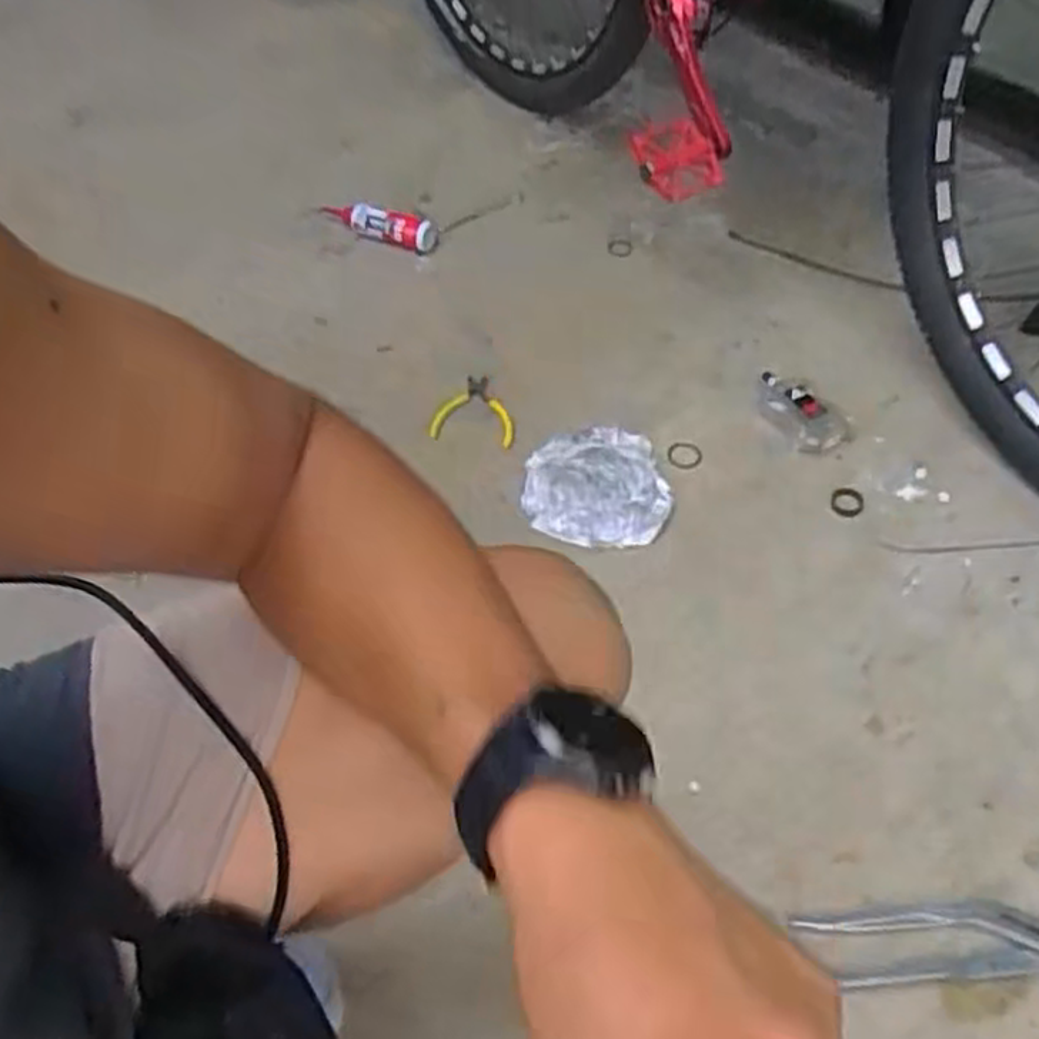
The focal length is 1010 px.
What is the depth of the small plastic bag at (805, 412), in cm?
112.1
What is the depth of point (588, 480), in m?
1.064
